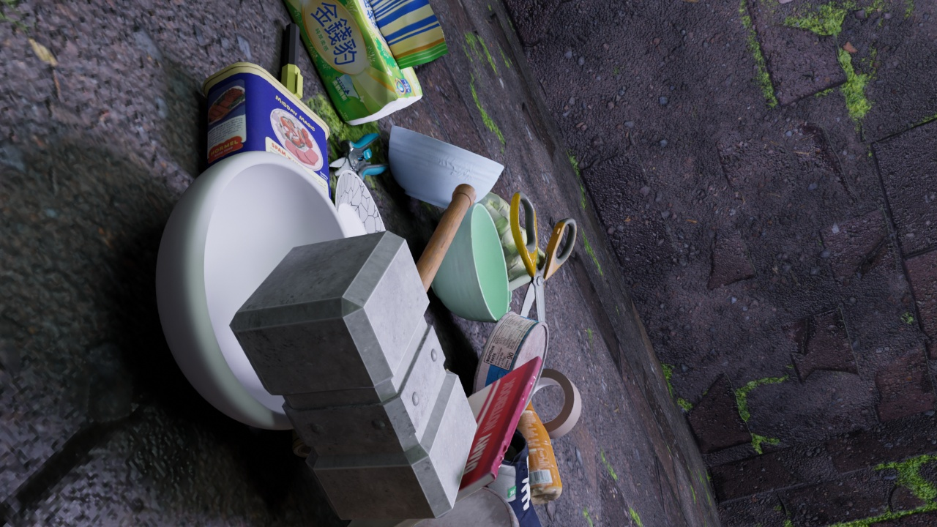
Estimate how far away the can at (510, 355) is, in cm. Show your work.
Endpoints: (510, 310), (485, 386)
Physical size: about 9.9 cm
Size in the image = sqrt((510 - 485)^2 + (386 - 310)^2) = 80 px
Focal length: about 670 px
Distance = focal length * physical size / size in the image = 670 * 9.9 / 80 = 82.9 cm
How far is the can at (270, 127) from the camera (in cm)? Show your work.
Endpoints: (205, 80), (330, 196)
Physical size: about 13.9 cm
Size in the image = sqrt((330 - 205)^2 + (196 - 80)^2) = 171 px
Distance = focal length * physical size / size in the image = 670 * 13.9 / 171 = 54.5 cm
